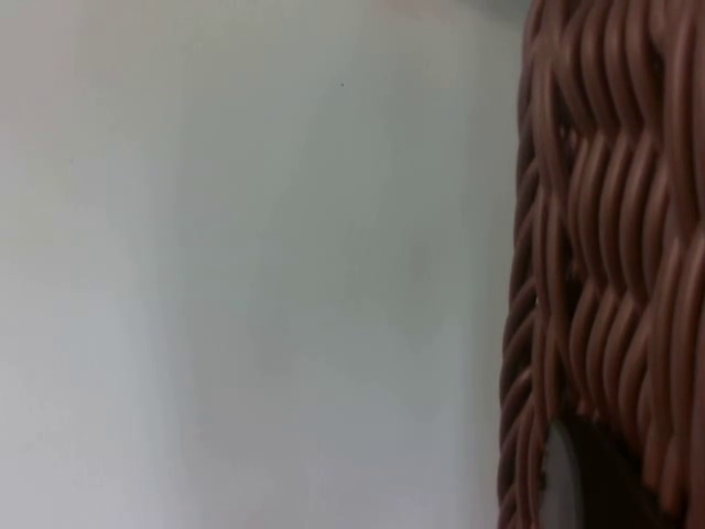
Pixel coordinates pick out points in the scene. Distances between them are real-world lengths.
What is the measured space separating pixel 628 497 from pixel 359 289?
0.473ft

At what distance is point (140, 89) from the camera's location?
202mm

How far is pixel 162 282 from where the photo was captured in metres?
0.214

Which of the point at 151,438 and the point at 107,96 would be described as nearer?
the point at 107,96

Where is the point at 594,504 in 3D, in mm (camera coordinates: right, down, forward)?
(38, 37, 110)

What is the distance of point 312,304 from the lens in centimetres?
23.6

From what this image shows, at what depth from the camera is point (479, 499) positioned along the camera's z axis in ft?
0.924

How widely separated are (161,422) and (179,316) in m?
0.035

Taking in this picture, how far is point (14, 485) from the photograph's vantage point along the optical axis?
0.206 metres

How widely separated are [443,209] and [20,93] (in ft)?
0.468

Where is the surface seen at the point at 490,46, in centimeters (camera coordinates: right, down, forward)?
(4.9, -8.4, 24.8)

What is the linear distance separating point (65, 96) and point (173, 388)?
95mm

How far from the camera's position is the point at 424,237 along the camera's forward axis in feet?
0.821

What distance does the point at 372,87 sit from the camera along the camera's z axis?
0.762ft

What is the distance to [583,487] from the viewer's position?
113 mm

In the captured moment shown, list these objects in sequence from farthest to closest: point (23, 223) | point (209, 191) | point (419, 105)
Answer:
point (419, 105) > point (209, 191) > point (23, 223)

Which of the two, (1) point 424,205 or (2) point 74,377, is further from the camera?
(1) point 424,205

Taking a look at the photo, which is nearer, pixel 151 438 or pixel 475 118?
pixel 151 438

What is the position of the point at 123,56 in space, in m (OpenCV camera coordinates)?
(-0.068, -0.064, 0.199)

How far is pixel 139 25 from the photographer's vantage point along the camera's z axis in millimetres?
199

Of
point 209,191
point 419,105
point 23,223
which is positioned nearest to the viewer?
point 23,223

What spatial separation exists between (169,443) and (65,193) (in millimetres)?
86

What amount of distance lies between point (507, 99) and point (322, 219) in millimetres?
86
